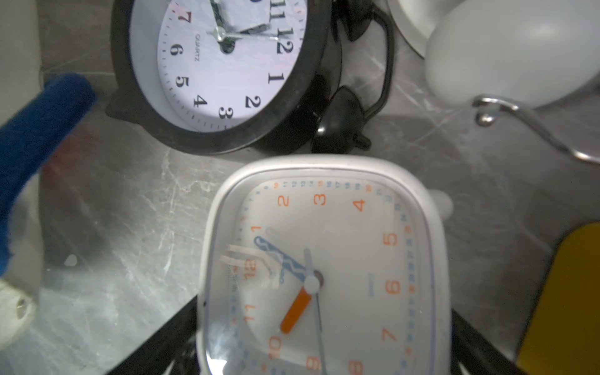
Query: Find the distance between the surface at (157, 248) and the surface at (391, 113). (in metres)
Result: 0.170 m
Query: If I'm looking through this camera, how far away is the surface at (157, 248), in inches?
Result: 5.7 in
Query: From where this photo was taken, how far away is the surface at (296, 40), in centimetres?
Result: 9.2 cm
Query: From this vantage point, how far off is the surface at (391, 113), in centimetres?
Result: 11.0 cm
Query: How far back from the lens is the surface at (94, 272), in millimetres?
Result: 157 mm
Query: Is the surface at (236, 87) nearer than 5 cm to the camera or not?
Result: Nope
